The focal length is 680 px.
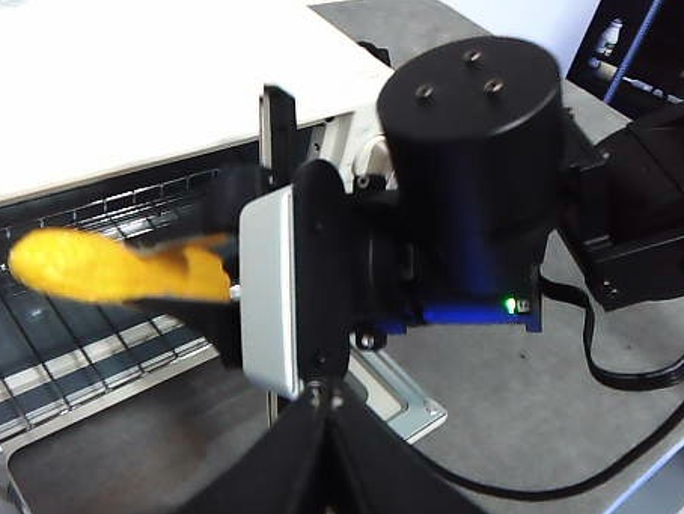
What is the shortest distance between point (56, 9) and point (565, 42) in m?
1.404

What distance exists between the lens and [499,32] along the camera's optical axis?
1418mm

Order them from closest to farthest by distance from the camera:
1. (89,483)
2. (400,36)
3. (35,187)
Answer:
1. (35,187)
2. (89,483)
3. (400,36)

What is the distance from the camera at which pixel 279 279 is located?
0.753 feet

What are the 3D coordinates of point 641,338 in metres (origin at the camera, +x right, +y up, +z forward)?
(0.280, -0.076, 0.650)

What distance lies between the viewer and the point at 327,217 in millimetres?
250

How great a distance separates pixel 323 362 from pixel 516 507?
1.026 ft

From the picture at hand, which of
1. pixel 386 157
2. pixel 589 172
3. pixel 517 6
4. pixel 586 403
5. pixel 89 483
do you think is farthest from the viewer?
pixel 517 6

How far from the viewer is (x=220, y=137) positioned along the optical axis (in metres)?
0.386

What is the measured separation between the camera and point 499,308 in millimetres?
269

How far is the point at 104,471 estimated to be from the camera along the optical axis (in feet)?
1.442

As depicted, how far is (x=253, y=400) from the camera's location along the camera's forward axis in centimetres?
50.5

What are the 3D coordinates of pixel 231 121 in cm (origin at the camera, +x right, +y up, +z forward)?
(-6.4, 7.9, 39.5)

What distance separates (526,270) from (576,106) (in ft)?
2.595

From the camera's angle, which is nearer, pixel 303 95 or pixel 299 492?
pixel 299 492

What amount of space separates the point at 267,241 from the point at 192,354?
0.287 metres

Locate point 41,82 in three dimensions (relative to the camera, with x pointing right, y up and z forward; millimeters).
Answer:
(-169, 99, 385)

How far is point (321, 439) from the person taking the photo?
0.348 ft

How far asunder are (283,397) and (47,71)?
0.875ft

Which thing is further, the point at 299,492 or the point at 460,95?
the point at 460,95

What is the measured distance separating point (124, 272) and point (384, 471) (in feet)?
0.634

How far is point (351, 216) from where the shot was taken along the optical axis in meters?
0.266

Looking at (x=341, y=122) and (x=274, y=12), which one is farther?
(x=274, y=12)
